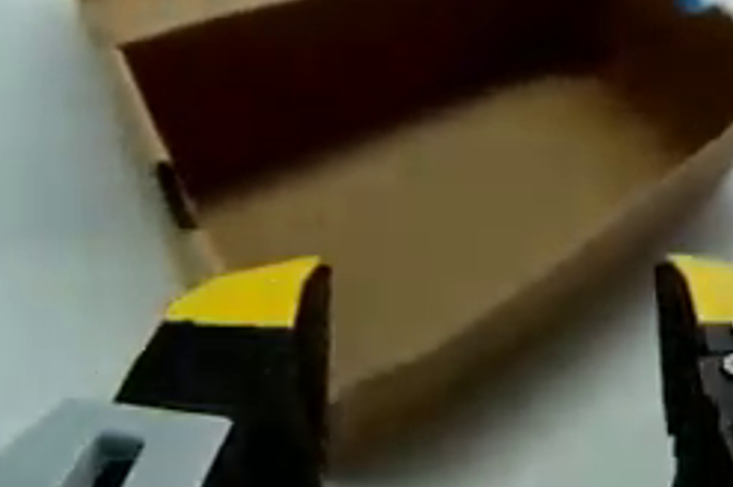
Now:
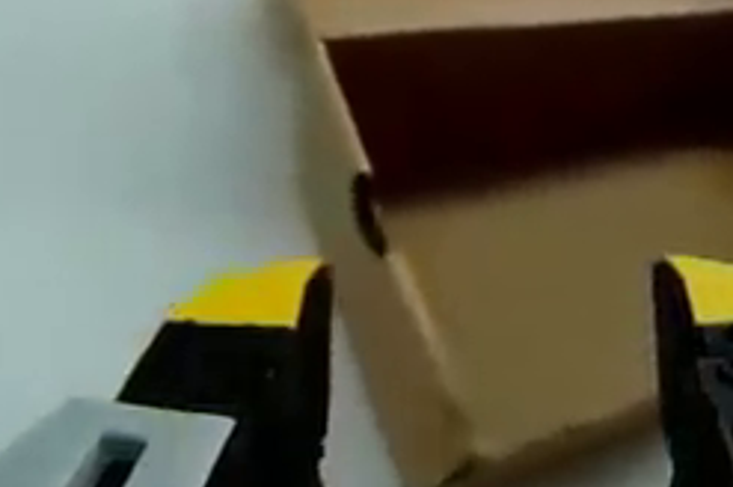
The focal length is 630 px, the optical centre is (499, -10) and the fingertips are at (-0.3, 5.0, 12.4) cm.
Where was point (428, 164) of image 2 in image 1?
[252, 144]
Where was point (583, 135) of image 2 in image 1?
[405, 89]
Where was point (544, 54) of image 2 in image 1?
[342, 19]
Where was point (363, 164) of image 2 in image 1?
[163, 155]
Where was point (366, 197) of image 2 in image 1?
[172, 185]
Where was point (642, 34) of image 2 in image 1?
out of view
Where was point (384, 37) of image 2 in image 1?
[177, 34]
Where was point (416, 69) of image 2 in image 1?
[218, 58]
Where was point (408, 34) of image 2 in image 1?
[201, 26]
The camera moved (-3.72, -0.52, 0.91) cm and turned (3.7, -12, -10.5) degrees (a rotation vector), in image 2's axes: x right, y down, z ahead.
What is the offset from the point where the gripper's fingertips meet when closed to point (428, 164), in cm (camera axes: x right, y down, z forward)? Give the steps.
Match in image 1: (252, 144)
Lens distortion: too large to triangulate
Depth by eye ≈ 28.9 cm
Right of the camera ≈ -3.4 cm
Down from the camera ≈ 8.3 cm
Offset = (right, down, depth) − fingertips = (-3.4, 8.3, 28.9) − (-0.3, 5.0, 12.4) = (-3.1, 3.3, 16.5) cm
If I closed now, would that point be between the fingertips? no
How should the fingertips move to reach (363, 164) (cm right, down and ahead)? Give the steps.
Match in image 1: (163, 155)
Lens distortion: too large to triangulate
Depth by eye ≈ 17.7 cm
Right of the camera ≈ -4.0 cm
Down from the camera ≈ 5.1 cm
Offset = (right, down, depth) − fingertips = (-4.0, 5.1, 17.7) − (-0.3, 5.0, 12.4) = (-3.7, 0.1, 5.3) cm
If I closed now, would that point be between the fingertips? no
